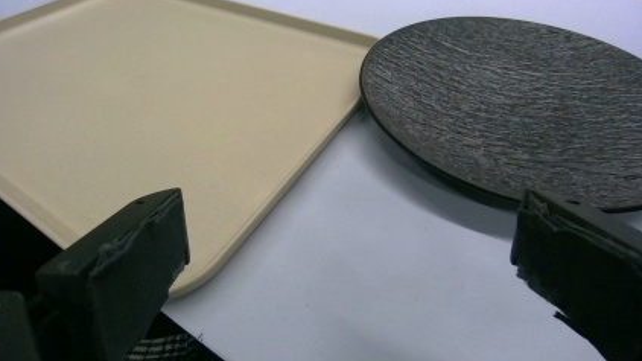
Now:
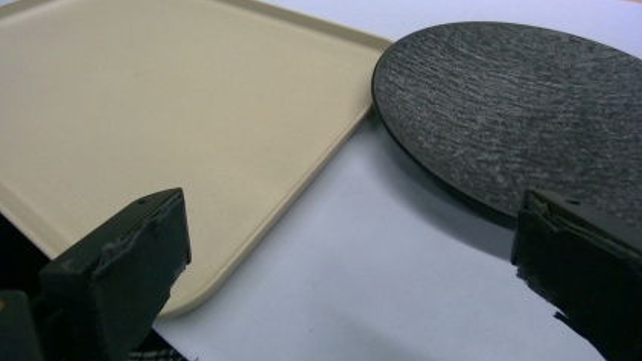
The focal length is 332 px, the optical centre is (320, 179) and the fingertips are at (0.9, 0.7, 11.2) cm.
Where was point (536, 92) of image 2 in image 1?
[517, 80]
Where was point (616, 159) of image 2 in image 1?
[592, 139]
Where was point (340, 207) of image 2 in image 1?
[332, 193]
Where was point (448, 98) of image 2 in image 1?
[433, 89]
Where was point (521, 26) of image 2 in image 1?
[501, 20]
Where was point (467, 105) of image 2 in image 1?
[452, 95]
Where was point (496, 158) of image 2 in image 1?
[480, 142]
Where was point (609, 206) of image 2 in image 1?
[585, 181]
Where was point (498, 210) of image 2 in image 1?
[479, 188]
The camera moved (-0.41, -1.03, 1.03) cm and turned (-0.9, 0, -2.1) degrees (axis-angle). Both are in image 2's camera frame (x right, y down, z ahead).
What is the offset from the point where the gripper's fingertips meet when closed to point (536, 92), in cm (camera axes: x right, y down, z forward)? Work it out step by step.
In image 1: (517, 80)
Lens distortion: small
Without the rotation = (517, 80) rotated by (0.9, 0, 2.1) degrees = (522, 82)
Shift in x = 522 − 536 = -14 px
Pixels from centre = 522 − 320 = 202 px
Depth = (focal length × move right − pixels from centre × move ahead) ÷ shift = (332 × (-0.41) − 202 × 1.03) ÷ (-14) = (-136.12 − 208.06) ÷ (-14) = -344.18 ÷ (-14) = 24.6 cm
Right of the camera ≈ 16.2 cm
Down from the camera ≈ -6.5 cm
From the fingertips = (right, down, depth) − fingertips = (16.2, -6.5, 24.6) − (0.9, 0.7, 11.2) = (15.3, -7.2, 13.4) cm
Would closing now pinch that exact spot? no
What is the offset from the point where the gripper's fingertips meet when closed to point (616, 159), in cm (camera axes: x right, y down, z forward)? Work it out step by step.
In image 1: (592, 139)
Lens distortion: small
Without the rotation = (592, 139) rotated by (0.9, 0, 2.1) degrees = (594, 144)
Shift in x = 594 − 616 = -22 px
Pixels from centre = 594 − 320 = 274 px
Depth = (focal length × move right − pixels from centre × move ahead) ÷ shift = (332 × (-0.41) − 274 × 1.03) ÷ (-22) = (-136.12 − 282.22) ÷ (-22) = -418.34 ÷ (-22) = 19.0 cm
Right of the camera ≈ 17.2 cm
Down from the camera ≈ -1.2 cm
From the fingertips = (right, down, depth) − fingertips = (17.2, -1.2, 19.0) − (0.9, 0.7, 11.2) = (16.3, -1.9, 7.8) cm
Would closing now pinch that exact spot? no
